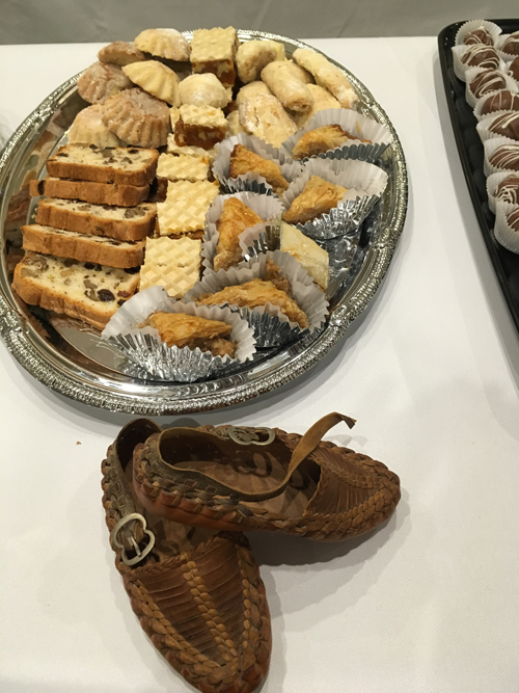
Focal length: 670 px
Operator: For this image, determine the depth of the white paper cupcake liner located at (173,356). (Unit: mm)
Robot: 383 mm.
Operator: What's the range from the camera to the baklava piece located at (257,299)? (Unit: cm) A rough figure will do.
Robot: 39 cm.
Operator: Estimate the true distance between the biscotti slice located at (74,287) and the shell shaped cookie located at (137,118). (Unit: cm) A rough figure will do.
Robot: 14 cm.
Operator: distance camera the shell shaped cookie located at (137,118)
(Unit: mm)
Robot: 496 mm.
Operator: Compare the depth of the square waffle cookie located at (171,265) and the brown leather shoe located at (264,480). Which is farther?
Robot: The square waffle cookie.
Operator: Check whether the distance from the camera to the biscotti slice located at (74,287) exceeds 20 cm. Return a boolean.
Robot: True
